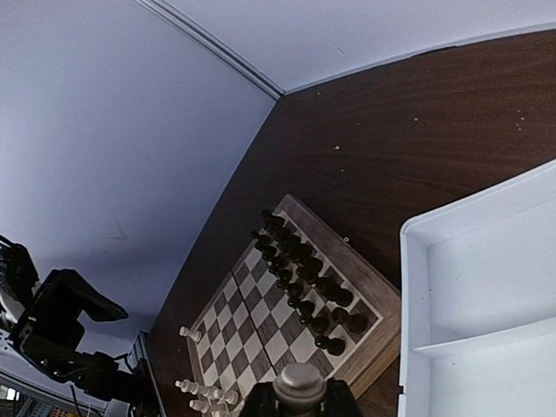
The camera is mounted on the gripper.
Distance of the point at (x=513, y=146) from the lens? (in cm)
Around 25.6 cm.

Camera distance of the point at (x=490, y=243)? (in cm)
23.2 cm, roughly.

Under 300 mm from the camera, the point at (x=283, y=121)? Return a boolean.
false

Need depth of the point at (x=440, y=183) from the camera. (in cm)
31.0 cm from the camera.

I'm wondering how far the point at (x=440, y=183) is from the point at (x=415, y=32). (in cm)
Somewhere around 28.0 cm.

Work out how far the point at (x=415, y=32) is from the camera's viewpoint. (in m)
Close to 0.440 m.

